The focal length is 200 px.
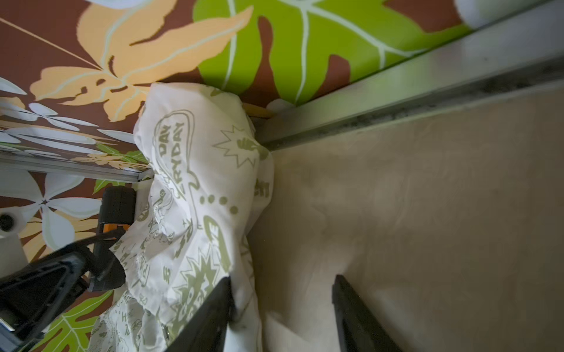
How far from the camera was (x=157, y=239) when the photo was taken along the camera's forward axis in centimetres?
19.6

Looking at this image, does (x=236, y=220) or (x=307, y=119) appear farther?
(x=307, y=119)

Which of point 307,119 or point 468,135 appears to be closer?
point 468,135

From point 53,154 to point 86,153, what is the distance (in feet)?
0.40

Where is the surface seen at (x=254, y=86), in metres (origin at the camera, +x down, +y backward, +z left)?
(-0.063, -0.148, 0.019)

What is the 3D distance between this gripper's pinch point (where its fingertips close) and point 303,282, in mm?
23

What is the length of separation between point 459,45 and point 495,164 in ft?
0.19

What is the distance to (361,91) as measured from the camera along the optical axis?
0.12 metres

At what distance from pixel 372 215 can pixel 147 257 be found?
19.9cm

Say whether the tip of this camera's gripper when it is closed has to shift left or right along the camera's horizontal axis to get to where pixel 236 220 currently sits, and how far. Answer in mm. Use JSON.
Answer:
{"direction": "left", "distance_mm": 24}

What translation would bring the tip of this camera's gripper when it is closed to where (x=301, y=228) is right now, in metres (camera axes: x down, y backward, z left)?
(-0.020, -0.025, -0.012)

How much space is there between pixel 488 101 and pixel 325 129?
0.08 meters

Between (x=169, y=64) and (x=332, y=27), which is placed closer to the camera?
(x=332, y=27)

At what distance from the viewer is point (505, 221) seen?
62 mm

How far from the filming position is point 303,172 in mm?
126

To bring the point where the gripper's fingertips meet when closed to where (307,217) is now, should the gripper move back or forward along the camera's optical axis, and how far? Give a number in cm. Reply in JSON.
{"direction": "forward", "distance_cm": 2.3}

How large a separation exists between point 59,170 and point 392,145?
0.85 m

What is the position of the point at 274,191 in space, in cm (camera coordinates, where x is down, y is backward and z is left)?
(1.0, -14.2, 0.4)

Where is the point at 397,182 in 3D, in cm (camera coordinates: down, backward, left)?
(0.3, -8.6, -5.1)

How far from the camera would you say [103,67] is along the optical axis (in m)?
0.14

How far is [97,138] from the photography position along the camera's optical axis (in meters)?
0.33

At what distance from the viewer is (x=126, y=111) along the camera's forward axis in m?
0.22

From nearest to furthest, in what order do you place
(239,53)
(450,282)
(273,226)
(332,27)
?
(450,282) → (332,27) → (239,53) → (273,226)

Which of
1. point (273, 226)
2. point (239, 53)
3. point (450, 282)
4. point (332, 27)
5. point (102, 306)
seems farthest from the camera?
point (102, 306)

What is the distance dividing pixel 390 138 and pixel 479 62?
0.04 m

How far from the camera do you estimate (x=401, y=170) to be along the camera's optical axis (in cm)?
8.6

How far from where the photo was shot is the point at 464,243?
6.8 cm
